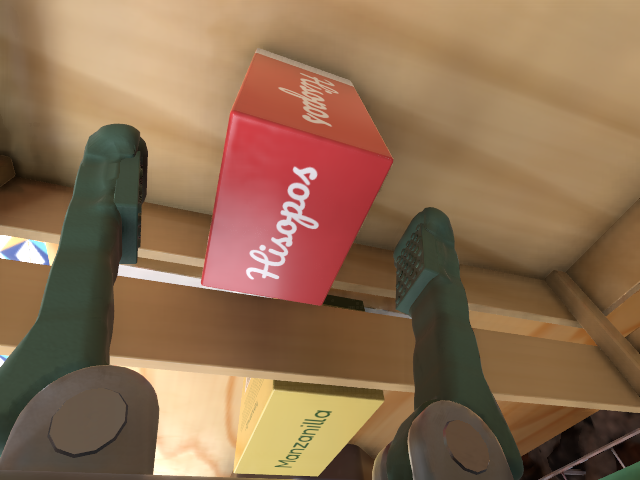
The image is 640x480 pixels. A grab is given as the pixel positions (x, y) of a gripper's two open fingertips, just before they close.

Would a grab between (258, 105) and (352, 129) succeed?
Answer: No

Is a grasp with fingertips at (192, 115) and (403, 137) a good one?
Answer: Yes

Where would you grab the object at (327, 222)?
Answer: [[175, 141], [388, 199]]

